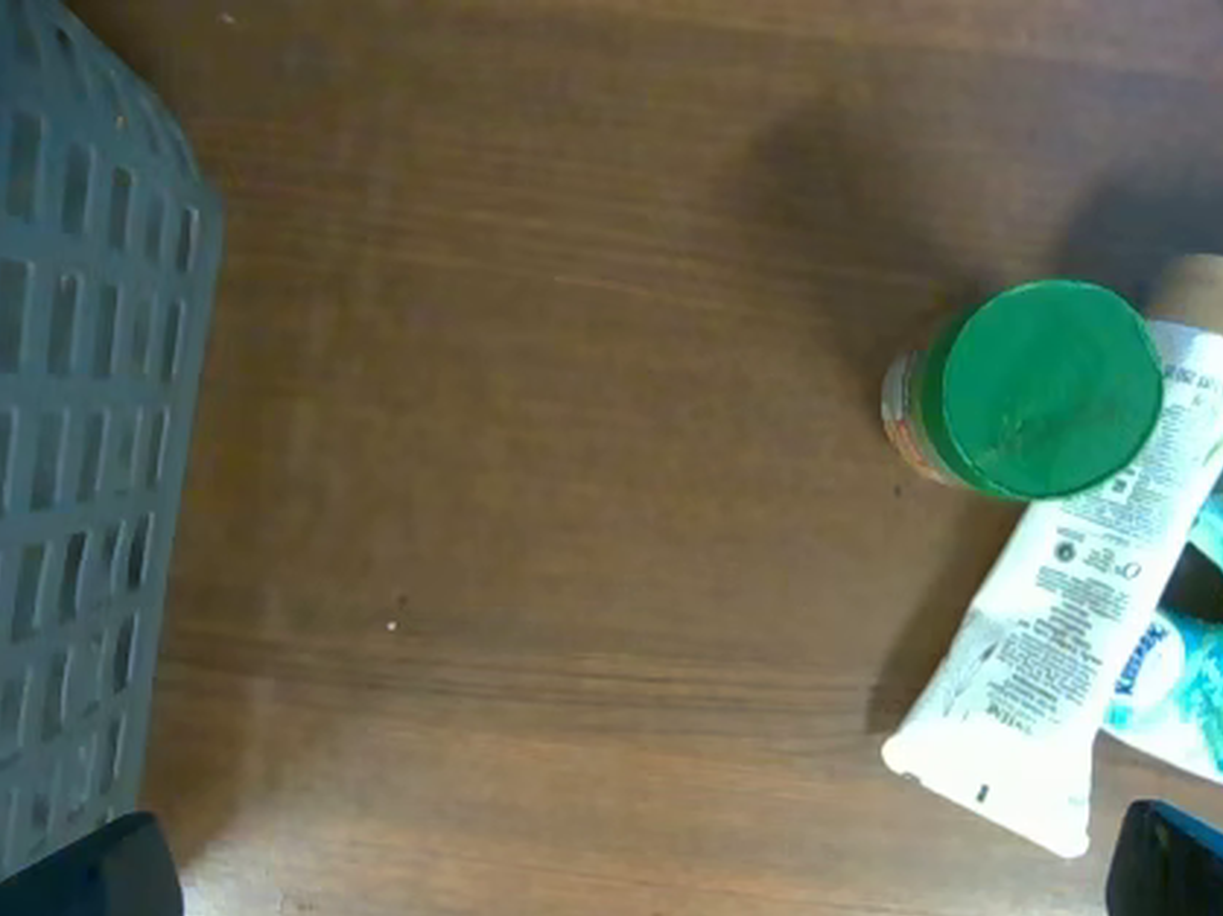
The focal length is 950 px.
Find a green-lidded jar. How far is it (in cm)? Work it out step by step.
Location: (1020, 406)
Edges: (978, 314), (1080, 487)
Size in pixels = sqrt((1080 - 978)^2 + (487 - 314)^2) = 201 px
Physical size ≈ 6.0 cm
Depth = focal length * physical size / size in pixels = 950 * 6.0 / 201 = 28.4 cm
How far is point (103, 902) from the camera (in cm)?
8.2
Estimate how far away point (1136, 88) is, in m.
0.35
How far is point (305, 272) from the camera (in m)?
0.36
